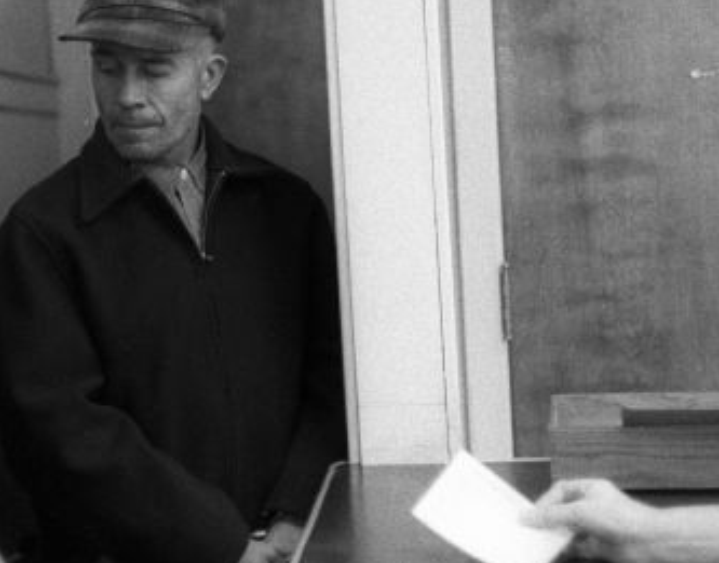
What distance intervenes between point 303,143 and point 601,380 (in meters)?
1.05

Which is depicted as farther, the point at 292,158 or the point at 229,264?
the point at 292,158

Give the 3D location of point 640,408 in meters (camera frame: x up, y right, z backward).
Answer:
(-0.15, 0.34, -1.34)

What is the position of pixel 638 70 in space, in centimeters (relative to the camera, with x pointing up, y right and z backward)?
(40, 52, -205)

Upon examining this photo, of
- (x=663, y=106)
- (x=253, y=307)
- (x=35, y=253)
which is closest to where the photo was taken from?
(x=35, y=253)

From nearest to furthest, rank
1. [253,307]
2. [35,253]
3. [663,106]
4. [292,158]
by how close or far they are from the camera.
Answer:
[35,253]
[253,307]
[292,158]
[663,106]

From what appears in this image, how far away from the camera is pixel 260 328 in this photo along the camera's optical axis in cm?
106

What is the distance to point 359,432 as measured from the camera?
4.82 feet

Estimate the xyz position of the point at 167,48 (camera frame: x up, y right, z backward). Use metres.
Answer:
(0.20, -0.17, -0.92)

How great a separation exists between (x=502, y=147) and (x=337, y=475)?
0.89m

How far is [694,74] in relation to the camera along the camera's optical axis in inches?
80.1

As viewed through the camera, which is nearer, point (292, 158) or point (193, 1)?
point (193, 1)

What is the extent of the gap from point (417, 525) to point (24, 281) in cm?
60

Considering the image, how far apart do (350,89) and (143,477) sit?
619 millimetres

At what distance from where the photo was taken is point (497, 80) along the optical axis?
2076 mm

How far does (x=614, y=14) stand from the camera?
204 centimetres

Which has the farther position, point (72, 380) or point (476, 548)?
point (476, 548)

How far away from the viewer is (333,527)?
1.26 metres

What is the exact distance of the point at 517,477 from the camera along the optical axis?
145 cm

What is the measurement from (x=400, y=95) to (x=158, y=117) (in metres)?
0.52

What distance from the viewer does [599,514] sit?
3.59ft

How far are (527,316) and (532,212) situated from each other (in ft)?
0.67

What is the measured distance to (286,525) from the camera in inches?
45.5
